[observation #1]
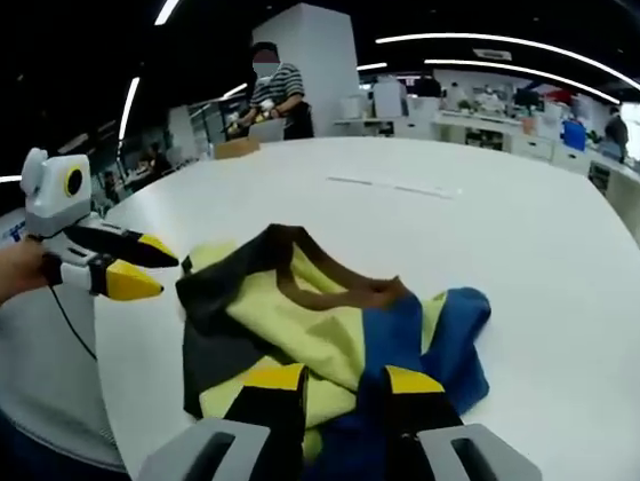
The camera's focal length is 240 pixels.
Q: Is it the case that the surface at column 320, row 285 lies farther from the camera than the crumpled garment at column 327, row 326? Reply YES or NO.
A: YES
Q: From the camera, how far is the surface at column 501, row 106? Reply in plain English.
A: The range from the camera to the surface at column 501, row 106 is 350.1 centimeters.
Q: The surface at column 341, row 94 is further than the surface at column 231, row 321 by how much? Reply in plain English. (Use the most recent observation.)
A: From the viewpoint, the surface at column 341, row 94 is farther than the surface at column 231, row 321 by approximately 250.2 centimeters.
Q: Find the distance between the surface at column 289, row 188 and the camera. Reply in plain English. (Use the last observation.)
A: Measured from the camera, the surface at column 289, row 188 is 54.4 centimeters away.
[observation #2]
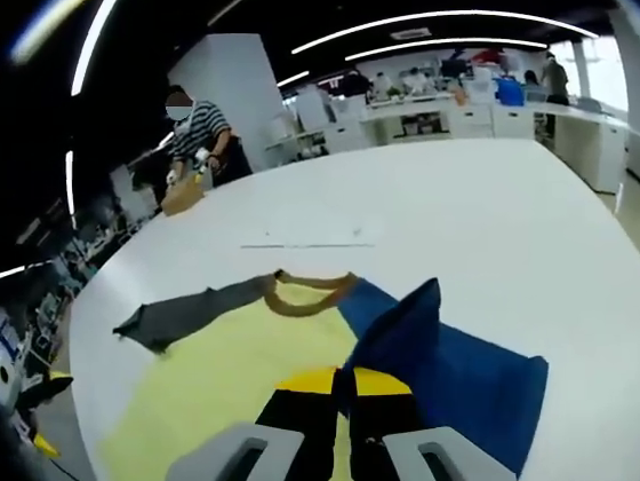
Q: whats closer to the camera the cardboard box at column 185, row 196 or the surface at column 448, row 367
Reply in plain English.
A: Of the cardboard box at column 185, row 196 and the surface at column 448, row 367, the camera is closer to the surface at column 448, row 367.
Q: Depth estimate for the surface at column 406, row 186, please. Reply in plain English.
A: The surface at column 406, row 186 lies at roughly 48.7 centimeters from the camera.
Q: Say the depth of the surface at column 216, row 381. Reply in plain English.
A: The distance from the camera to the surface at column 216, row 381 is 22.7 centimeters.
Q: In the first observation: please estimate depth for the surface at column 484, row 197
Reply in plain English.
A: The surface at column 484, row 197 lies at roughly 37.6 centimeters from the camera.
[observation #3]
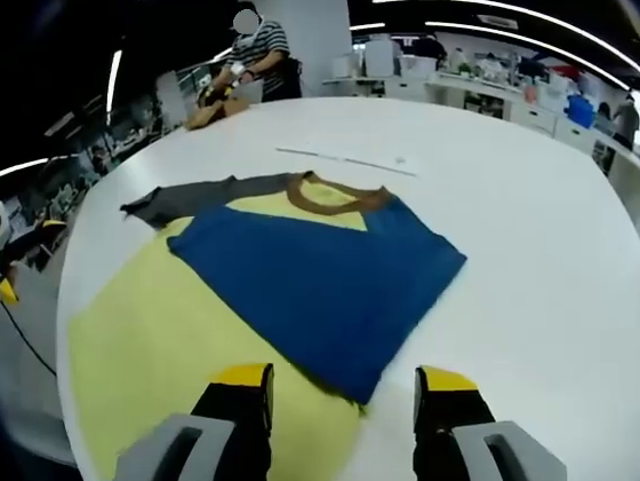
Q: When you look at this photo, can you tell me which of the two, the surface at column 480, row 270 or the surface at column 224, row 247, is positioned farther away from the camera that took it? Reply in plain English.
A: Of the surface at column 480, row 270 and the surface at column 224, row 247, the more distant from the viewpoint is the surface at column 224, row 247.
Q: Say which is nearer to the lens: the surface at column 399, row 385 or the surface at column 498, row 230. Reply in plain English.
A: When the surface at column 399, row 385 and the surface at column 498, row 230 are compared by distance to the camera, the closer is the surface at column 399, row 385.
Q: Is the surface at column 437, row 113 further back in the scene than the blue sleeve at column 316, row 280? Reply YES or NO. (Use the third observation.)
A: YES
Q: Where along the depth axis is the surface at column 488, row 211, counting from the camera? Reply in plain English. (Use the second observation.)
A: From where the picture was taken, the surface at column 488, row 211 is about 32.1 centimeters away.
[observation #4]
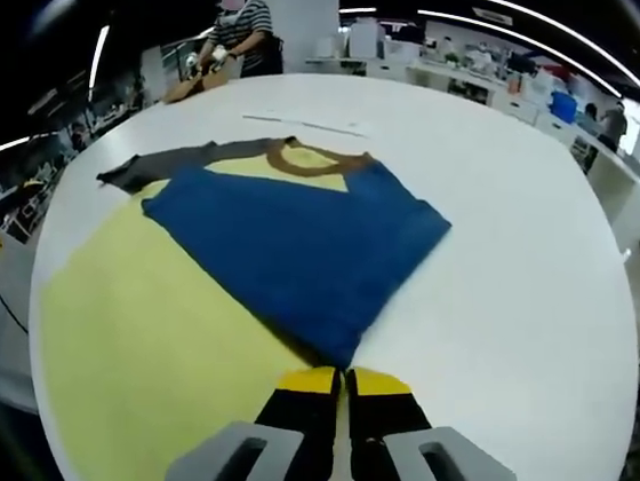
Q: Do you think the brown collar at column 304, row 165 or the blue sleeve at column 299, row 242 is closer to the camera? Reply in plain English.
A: In the comparison between the brown collar at column 304, row 165 and the blue sleeve at column 299, row 242, the closer to the camera is the blue sleeve.
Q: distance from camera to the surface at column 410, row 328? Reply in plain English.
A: Judging by eye, the surface at column 410, row 328 is 13.1 centimeters from the camera.
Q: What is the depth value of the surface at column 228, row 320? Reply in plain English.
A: The depth of the surface at column 228, row 320 is 14.2 centimeters.
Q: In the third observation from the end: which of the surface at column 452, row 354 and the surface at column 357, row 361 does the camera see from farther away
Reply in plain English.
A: Of the surface at column 452, row 354 and the surface at column 357, row 361, the more remote from the camera is the surface at column 452, row 354.
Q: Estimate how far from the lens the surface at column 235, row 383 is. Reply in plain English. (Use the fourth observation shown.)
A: The camera depth at the surface at column 235, row 383 is 11.3 centimeters.
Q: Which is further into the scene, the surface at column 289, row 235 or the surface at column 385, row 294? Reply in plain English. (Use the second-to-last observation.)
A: Between the surface at column 289, row 235 and the surface at column 385, row 294, the object deeper in the scene is the surface at column 289, row 235.
